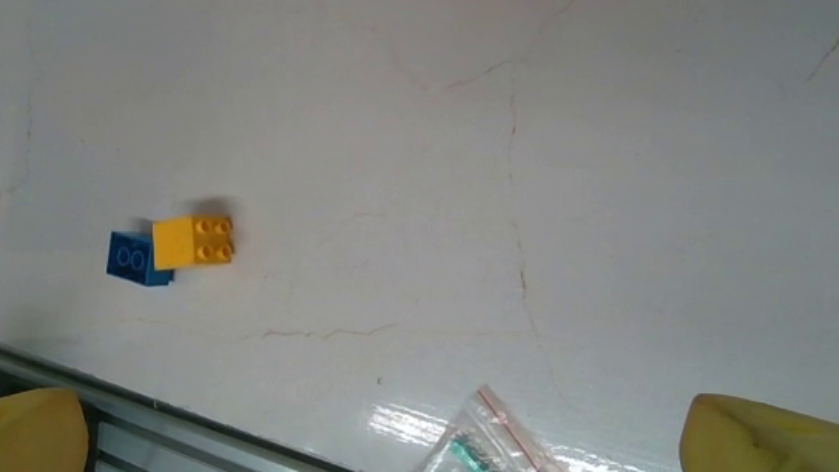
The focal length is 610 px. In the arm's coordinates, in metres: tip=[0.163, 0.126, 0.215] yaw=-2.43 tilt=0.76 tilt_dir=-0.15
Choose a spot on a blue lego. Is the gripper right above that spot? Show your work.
Blue lego: at (133, 255)
Spot straight below the gripper: (625, 316)
Gap right in the picture ≈ -0.320 m
Gap up in the picture ≈ 0.025 m
Picture right, in the arm's axes = (cos(yaw), sin(yaw)) = (cos(-2.43), sin(-2.43)) = (-0.757, -0.653)
Picture up, in the arm's axes = (-sin(yaw), cos(yaw)) = (0.653, -0.757)
Move = gap right · picture right + gap up · picture up = -0.320 · (-0.757, -0.653) + 0.025 · (0.653, -0.757) = (0.259, 0.190) m
Goal = tip + move = (0.163, 0.126) + (0.259, 0.190) = (0.422, 0.316) m
Length of the move = √(0.259² + 0.190²) = 0.321 m
Lined up (within 0.02 m)? 0.321 ≥ 0.02, so no
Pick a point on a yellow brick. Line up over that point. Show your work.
Yellow brick: at (190, 239)
Spot straight below the gripper: (625, 316)
Gap right in the picture ≈ -0.251 m
Gap up in the picture ≈ 0.035 m
Picture right, in the arm's axes = (cos(yaw), sin(yaw)) = (cos(-2.43), sin(-2.43)) = (-0.757, -0.653)
Picture up, in the arm's axes = (-sin(yaw), cos(yaw)) = (0.653, -0.757)
Move = gap right · picture right + gap up · picture up = -0.251 · (-0.757, -0.653) + 0.035 · (0.653, -0.757) = (0.213, 0.137) m
Goal = tip + move = (0.163, 0.126) + (0.213, 0.137) = (0.376, 0.263) m
Length of the move = √(0.213² + 0.137²) = 0.253 m
Lined up already (within 0.02 m)? 0.253 ≥ 0.02, so no
